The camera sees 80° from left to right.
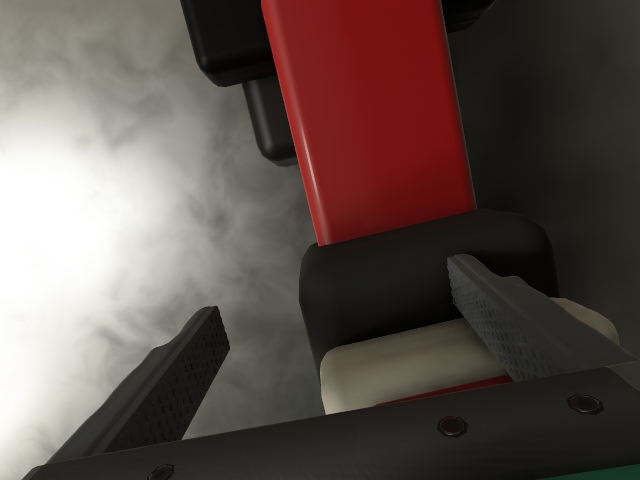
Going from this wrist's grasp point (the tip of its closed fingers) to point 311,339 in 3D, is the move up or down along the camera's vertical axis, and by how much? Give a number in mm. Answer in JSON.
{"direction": "down", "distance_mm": 19}

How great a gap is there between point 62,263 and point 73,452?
1.231 feet

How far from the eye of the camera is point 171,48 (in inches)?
14.81

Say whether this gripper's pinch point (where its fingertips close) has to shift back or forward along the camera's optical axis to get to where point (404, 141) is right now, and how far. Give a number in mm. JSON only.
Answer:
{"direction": "forward", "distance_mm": 35}

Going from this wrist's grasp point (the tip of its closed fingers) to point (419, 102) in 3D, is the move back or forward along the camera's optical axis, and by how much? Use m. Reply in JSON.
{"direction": "forward", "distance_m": 0.032}

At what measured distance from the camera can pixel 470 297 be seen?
0.149 metres

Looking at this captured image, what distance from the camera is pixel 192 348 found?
150mm

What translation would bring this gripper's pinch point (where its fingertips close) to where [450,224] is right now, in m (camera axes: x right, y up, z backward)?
(0.061, 0.039, -0.015)

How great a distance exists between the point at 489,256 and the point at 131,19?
0.396 m

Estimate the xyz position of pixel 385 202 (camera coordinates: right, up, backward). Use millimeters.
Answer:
(38, 22, -223)

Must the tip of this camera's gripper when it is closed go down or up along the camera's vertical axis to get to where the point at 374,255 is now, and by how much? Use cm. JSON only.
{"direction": "up", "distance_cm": 2.4}

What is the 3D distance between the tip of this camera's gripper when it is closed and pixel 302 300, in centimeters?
1.7

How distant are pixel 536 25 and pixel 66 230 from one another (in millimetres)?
526

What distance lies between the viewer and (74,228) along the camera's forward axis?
399mm

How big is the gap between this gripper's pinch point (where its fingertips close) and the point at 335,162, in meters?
0.084

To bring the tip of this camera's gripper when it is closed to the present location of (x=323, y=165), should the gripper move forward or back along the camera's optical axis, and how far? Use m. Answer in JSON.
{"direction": "forward", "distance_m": 0.036}

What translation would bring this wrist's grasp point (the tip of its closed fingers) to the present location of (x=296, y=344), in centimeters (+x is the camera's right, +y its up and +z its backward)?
(-3.3, -8.5, -24.0)

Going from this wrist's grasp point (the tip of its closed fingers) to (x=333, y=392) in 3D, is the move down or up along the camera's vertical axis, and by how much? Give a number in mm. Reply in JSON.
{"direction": "down", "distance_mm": 30}

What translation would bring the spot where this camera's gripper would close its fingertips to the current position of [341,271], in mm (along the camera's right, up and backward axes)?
(3, 16, 0)

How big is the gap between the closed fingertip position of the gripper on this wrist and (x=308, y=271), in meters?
0.022
